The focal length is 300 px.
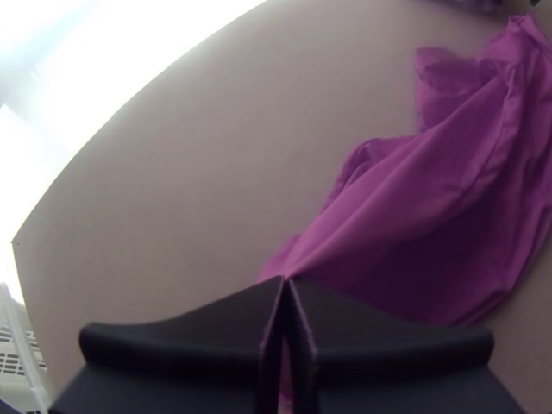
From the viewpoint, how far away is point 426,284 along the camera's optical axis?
0.673ft

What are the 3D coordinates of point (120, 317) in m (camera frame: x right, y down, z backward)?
(-0.171, 0.121, -0.278)

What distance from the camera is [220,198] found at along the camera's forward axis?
0.309 meters

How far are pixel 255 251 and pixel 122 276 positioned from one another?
0.530 feet

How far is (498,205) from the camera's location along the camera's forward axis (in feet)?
0.682

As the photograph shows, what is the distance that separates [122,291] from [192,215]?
12.0 cm

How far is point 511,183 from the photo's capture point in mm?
208

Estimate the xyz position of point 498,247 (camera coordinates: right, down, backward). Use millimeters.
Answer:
(189, 35, -200)

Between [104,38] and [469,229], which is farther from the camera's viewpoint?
[104,38]

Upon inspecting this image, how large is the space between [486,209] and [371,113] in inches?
6.50

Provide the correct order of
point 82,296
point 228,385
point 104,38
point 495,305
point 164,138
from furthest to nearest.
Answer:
1. point 104,38
2. point 164,138
3. point 82,296
4. point 495,305
5. point 228,385

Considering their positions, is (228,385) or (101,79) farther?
(101,79)

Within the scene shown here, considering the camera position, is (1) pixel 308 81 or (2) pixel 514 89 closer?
(2) pixel 514 89

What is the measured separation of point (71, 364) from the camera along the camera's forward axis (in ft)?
0.872

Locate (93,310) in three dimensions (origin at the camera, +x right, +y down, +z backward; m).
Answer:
(-0.216, 0.123, -0.289)

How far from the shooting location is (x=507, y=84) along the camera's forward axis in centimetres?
22.8

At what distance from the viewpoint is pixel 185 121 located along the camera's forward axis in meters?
0.373

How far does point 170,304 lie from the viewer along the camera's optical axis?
27.3cm

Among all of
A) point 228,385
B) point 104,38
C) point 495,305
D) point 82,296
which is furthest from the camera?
point 104,38

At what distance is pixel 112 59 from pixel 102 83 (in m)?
0.053

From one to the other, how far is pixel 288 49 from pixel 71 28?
405mm

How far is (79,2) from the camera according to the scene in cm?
34.9

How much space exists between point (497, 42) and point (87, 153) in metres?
0.613
